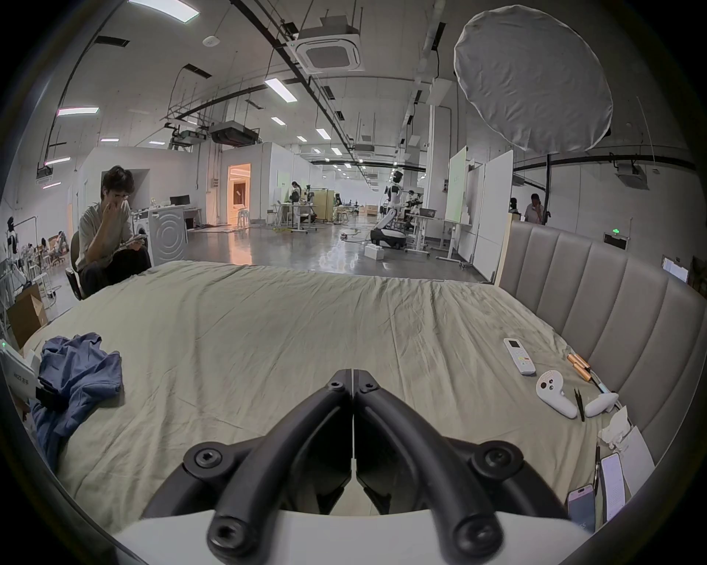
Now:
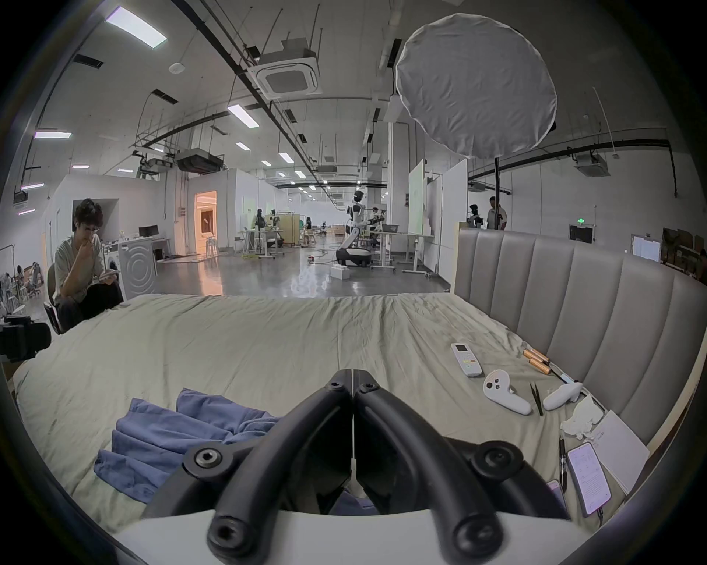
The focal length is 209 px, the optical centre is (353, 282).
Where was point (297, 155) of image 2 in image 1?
[334, 132]
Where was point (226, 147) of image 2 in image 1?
[261, 121]
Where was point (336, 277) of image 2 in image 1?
[370, 257]
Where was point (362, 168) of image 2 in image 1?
[400, 149]
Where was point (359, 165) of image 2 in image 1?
[397, 147]
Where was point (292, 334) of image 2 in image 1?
[340, 312]
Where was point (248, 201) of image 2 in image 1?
[282, 175]
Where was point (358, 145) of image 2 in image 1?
[397, 126]
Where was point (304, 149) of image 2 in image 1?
[342, 126]
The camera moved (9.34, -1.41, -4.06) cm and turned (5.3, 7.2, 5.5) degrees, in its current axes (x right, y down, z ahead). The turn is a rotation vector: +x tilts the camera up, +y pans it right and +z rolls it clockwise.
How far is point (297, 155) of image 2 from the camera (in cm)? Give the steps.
Same point in image 1: (334, 132)
Lens distortion: too large to triangulate
Estimated depth ≈ 676.1 cm
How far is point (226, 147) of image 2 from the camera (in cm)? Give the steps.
Same point in image 1: (261, 121)
Lens distortion: too large to triangulate
Estimated depth ≈ 543.3 cm
